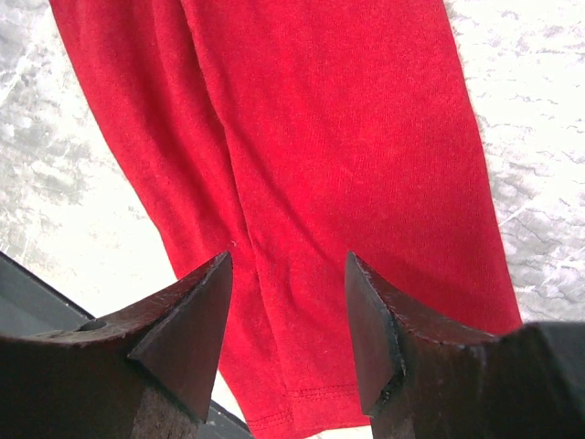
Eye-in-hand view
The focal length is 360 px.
The depth of the surface at (494, 332) is 194 mm.
The camera depth at the red cloth at (339, 137) is 196 mm.
From the camera's viewpoint, the farther of the surface at (110, 278) and the surface at (132, 134) is the surface at (110, 278).
The surface at (115, 208) is at a depth of 257 mm.
In the comparison between the surface at (525, 300) and the surface at (447, 339), the closer to the camera is the surface at (447, 339).
The red cloth at (339, 137) and the surface at (447, 339) are 148 mm apart.
The camera is separated from the surface at (518, 97) by 176 mm.
